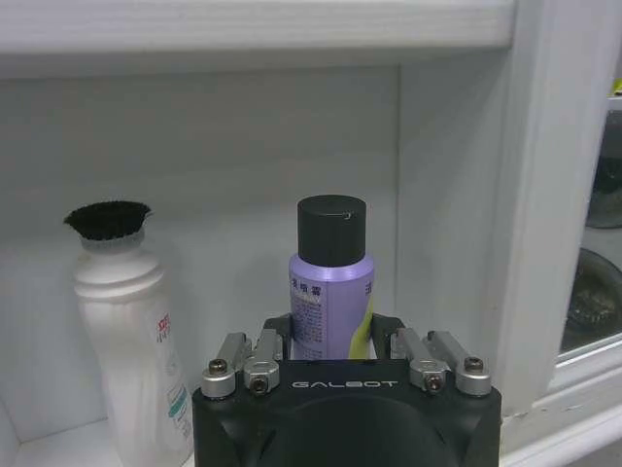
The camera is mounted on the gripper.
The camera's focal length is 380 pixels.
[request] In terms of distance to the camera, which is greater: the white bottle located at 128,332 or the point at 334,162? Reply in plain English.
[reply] Of the white bottle located at 128,332 and the point at 334,162, the one farther from the camera is the point at 334,162.
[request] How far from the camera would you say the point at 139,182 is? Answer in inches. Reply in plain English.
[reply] The point at 139,182 sits 9.1 inches from the camera.
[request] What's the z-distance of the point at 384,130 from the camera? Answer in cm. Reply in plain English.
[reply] The point at 384,130 sits 27.7 centimeters from the camera.
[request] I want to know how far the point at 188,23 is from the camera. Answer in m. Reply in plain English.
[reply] From the viewpoint of this photo, the point at 188,23 is 0.126 meters away.
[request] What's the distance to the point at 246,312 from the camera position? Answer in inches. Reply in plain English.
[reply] The distance between the lens and the point at 246,312 is 10.9 inches.
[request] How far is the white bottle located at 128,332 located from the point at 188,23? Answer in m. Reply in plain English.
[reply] As the crow flies, the white bottle located at 128,332 to the point at 188,23 is 0.144 meters.
